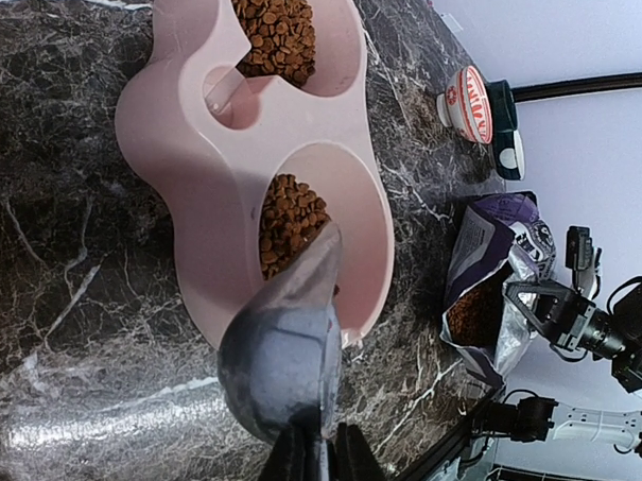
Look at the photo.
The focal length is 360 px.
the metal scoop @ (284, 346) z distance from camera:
0.089 m.
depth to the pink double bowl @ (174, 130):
0.148 m.
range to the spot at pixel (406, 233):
0.390 m.
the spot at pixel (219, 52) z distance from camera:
0.155 m.
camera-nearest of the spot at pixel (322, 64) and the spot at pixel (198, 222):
The spot at pixel (198, 222).
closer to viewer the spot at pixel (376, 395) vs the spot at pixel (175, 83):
The spot at pixel (175, 83).
